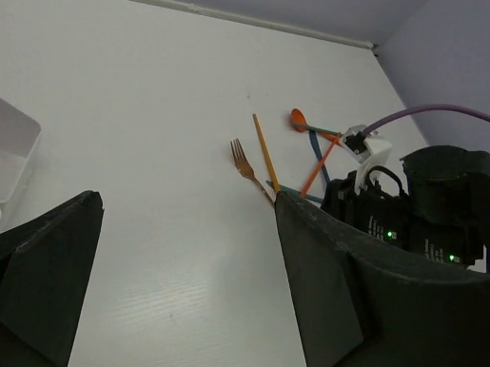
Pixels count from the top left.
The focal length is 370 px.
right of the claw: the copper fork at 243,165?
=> Yes
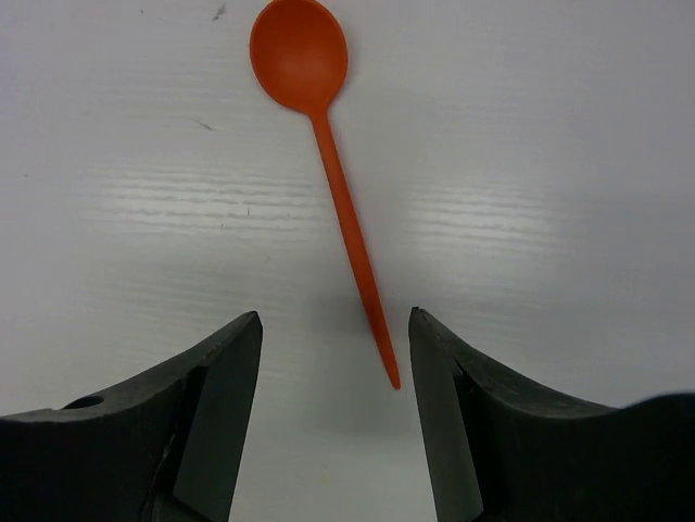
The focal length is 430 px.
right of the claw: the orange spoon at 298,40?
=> No
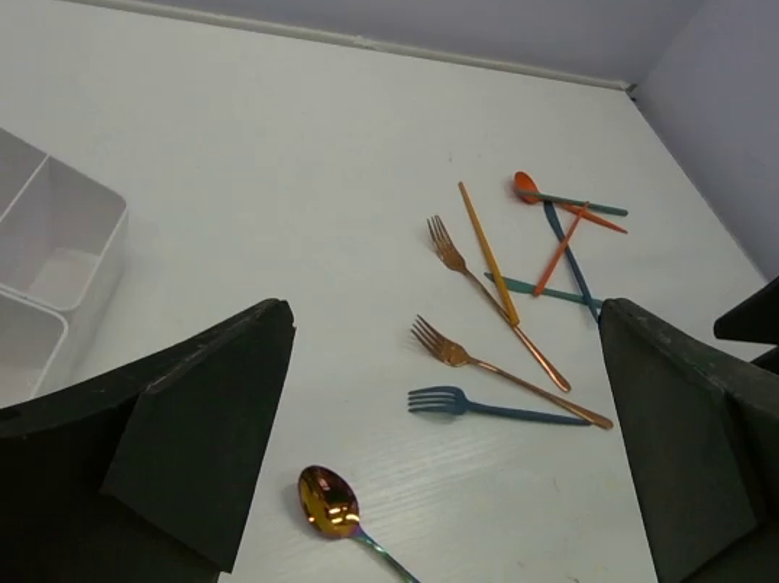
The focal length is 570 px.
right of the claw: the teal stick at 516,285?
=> Yes
